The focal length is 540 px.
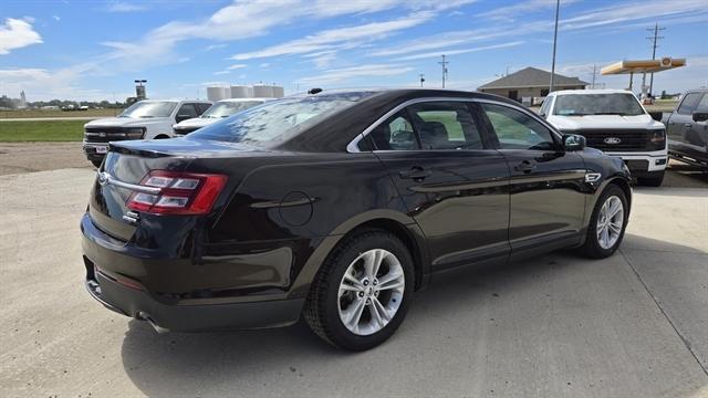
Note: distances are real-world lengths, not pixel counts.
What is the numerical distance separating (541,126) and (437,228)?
64.5 inches

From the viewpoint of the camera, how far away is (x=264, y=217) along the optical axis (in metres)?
2.78

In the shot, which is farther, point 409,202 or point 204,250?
point 409,202

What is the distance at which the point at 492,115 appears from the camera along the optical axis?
416cm

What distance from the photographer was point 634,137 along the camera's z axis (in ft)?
30.6

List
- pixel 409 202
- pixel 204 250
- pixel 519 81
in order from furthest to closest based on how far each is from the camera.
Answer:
pixel 519 81
pixel 409 202
pixel 204 250

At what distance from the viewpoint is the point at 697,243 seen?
574cm

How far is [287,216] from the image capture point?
2842 mm

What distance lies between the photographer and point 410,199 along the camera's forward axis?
3363 mm

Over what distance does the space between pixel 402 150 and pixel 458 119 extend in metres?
0.72

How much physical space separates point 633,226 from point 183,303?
575cm

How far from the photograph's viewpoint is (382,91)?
12.0 feet

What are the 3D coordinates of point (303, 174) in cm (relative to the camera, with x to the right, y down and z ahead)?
(-27, -13, 292)

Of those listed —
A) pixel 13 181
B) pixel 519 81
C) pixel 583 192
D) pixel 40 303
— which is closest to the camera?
pixel 40 303

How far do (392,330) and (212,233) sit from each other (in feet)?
4.52

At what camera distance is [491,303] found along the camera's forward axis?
409 centimetres

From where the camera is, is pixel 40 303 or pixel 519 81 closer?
pixel 40 303

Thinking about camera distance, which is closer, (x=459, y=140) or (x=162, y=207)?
(x=162, y=207)

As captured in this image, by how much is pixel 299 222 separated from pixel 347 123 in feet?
2.61

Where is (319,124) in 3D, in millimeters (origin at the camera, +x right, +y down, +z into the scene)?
(-212, -455, 3297)

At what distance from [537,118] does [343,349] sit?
259cm

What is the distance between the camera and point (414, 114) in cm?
366

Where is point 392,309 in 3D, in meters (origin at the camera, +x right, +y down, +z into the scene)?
(0.24, 0.70, 3.42)
